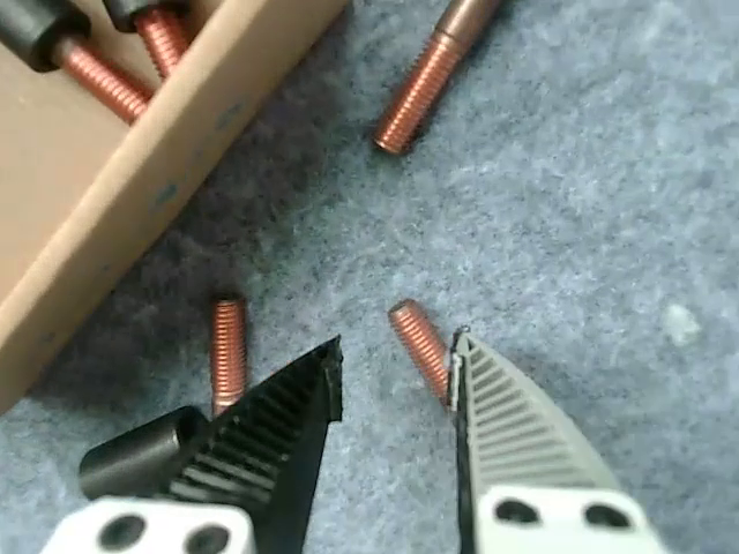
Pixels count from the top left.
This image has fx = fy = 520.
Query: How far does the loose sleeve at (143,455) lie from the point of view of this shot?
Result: 0.145 meters
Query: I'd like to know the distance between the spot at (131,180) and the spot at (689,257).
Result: 0.135 meters
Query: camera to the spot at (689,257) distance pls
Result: 0.137 meters
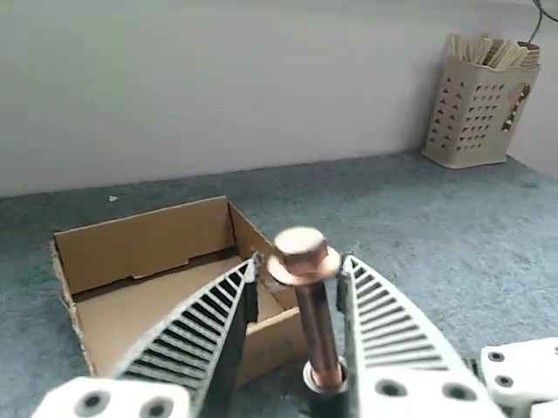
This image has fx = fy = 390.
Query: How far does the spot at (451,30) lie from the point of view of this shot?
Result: 0.586 meters
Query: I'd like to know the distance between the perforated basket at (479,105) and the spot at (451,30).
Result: 0.120 meters
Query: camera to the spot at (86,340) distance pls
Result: 0.287 meters
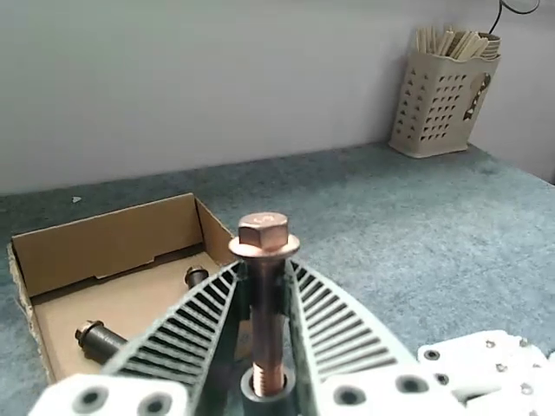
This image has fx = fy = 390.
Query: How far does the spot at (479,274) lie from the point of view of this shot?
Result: 0.408 meters
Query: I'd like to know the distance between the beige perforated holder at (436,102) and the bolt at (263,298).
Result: 0.576 meters
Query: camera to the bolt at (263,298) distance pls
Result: 0.119 meters
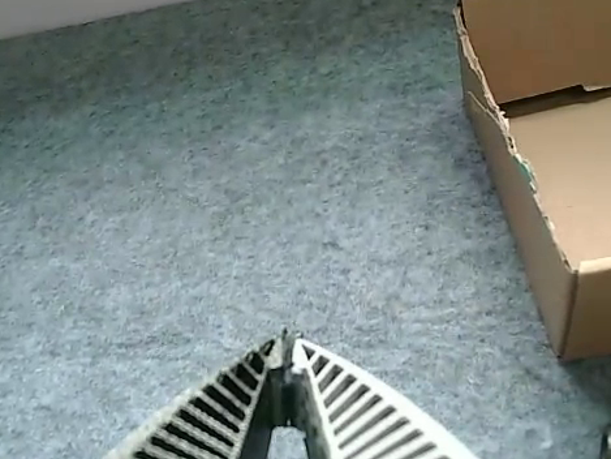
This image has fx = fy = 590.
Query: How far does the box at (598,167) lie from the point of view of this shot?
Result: 0.243 meters
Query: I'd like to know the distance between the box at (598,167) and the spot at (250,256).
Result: 0.153 meters
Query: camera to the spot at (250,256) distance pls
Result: 0.265 meters
